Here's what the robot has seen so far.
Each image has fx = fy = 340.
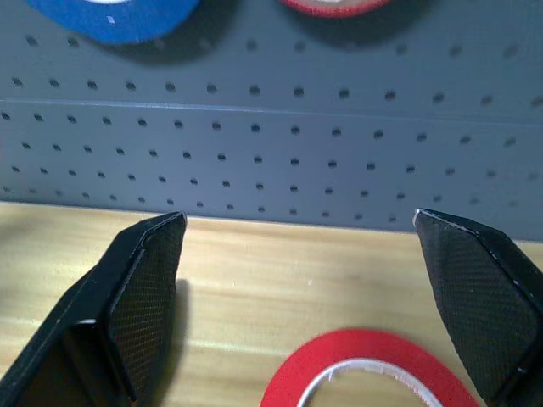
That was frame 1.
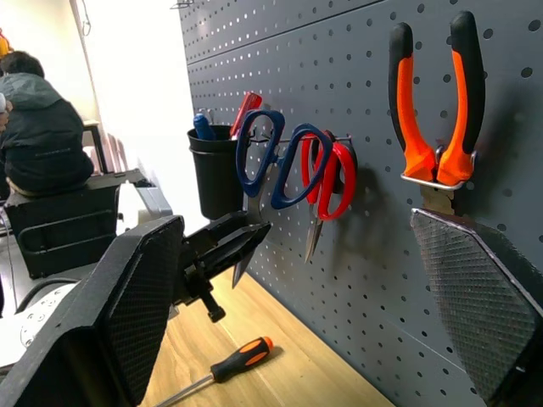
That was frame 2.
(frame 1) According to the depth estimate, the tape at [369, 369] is 18.0 cm from the camera.
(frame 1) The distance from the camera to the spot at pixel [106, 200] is 28.2 cm.
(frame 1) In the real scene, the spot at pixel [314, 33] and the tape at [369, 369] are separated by 18.0 cm, point to point.
